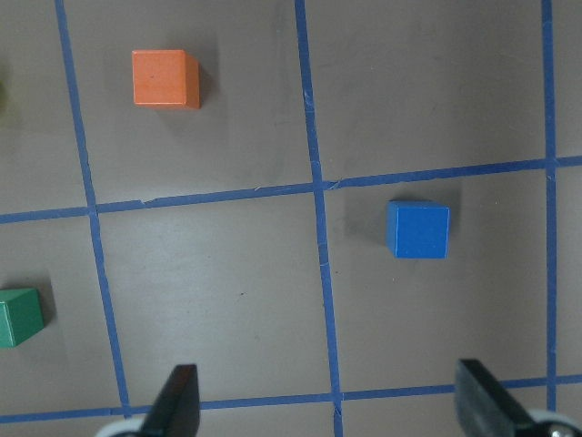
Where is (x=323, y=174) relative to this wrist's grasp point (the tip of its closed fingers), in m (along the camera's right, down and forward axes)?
(0.020, -0.104, 0.282)

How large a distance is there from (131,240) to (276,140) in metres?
0.19

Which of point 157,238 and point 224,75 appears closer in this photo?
point 224,75

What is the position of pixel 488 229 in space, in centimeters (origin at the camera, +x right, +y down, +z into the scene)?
(20.5, 1.2, 44.2)

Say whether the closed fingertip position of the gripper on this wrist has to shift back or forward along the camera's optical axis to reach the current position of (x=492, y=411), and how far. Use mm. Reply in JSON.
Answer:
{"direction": "back", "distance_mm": 43}

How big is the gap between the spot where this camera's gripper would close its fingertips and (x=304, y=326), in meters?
0.31

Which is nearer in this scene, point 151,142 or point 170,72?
point 170,72

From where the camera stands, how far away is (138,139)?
44.6 centimetres

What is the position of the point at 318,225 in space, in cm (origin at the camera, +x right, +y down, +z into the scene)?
(2.7, 0.7, 45.0)

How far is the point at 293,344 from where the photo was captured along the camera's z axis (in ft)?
1.55

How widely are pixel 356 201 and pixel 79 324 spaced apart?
1.117ft

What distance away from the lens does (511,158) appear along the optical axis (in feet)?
1.41

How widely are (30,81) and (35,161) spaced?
84mm

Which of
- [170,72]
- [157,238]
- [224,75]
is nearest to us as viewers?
[170,72]

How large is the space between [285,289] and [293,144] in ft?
0.52

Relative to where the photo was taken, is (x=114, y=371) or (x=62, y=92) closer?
(x=62, y=92)

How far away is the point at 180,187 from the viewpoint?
0.45 meters

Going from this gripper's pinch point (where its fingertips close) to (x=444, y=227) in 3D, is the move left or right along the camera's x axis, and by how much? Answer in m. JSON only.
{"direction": "right", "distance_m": 0.128}

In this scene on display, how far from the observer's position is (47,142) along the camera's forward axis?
451 mm

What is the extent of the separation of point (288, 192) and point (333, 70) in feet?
0.43

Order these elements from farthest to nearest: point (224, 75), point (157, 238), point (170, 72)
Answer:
point (157, 238), point (224, 75), point (170, 72)

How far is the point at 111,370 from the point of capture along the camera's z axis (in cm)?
48.6

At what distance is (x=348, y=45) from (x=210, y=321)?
1.074ft

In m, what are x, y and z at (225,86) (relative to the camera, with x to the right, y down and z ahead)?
(-0.069, -0.136, 0.433)

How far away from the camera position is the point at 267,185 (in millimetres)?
446

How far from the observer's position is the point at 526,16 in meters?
0.41

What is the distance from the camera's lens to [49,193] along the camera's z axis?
1.505ft
